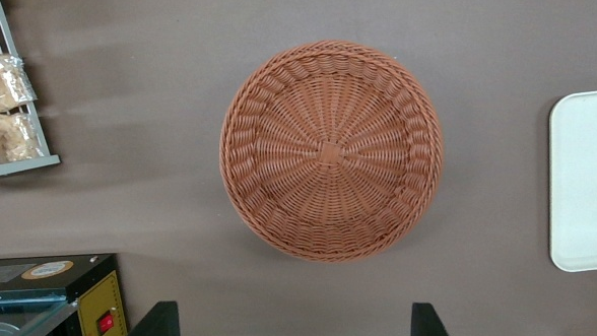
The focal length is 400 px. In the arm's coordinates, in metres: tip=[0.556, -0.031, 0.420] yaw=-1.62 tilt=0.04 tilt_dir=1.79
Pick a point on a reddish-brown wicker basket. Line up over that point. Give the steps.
Reddish-brown wicker basket: pixel (330, 155)
Going straight down, the gripper lands at: (327, 169)
Error right in the picture ≈ 0.005 m
Error up in the picture ≈ 0.019 m
Picture right, in the arm's axes = (cos(yaw), sin(yaw)) = (cos(-1.62), sin(-1.62)) = (-0.049, -0.999)
Picture up, in the arm's axes = (-sin(yaw), cos(yaw)) = (0.999, -0.049)
Move = error right × picture right + error up × picture up = 0.005 × (-0.049, -0.999) + 0.019 × (0.999, -0.049) = (0.019, -0.006) m
Goal = tip + move = (0.556, -0.031) + (0.019, -0.006) = (0.575, -0.037) m
Length of the move = √(0.019² + (-0.006)²) = 0.01992 m
Already lined up (within 0.02 m)? 0.01992 < 0.02, so yes
